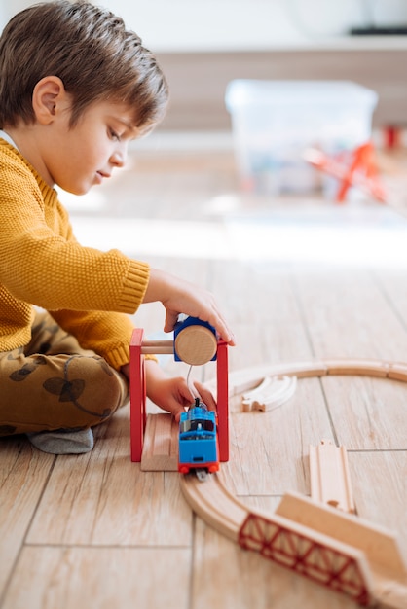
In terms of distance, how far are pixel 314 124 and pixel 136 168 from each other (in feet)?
2.46

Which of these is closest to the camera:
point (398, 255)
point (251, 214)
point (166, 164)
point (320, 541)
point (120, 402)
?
point (320, 541)

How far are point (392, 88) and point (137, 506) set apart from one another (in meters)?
2.64

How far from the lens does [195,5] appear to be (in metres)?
3.21

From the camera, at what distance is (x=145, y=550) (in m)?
0.74

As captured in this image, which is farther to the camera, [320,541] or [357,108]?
[357,108]

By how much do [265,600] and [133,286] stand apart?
350 mm

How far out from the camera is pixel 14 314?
1004 millimetres

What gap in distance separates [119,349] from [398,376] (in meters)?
0.42

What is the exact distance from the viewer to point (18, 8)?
306cm

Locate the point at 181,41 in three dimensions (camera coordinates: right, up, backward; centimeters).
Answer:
(-9, 113, -325)

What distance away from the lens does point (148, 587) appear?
2.24 feet

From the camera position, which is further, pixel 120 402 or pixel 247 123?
pixel 247 123

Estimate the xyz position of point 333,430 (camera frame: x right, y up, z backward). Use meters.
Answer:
(0.17, -0.16, -0.99)

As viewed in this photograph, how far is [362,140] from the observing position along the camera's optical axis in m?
2.51

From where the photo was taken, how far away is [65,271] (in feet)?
2.70

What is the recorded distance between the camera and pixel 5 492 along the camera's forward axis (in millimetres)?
845

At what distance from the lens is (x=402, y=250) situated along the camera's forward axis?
183cm

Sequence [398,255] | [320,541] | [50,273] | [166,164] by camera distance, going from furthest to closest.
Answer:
[166,164], [398,255], [50,273], [320,541]

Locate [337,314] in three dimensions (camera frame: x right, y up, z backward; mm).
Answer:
(253, -19, -1427)

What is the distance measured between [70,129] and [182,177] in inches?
70.4

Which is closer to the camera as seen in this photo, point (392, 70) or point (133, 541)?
point (133, 541)

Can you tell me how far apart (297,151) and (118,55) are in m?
1.58
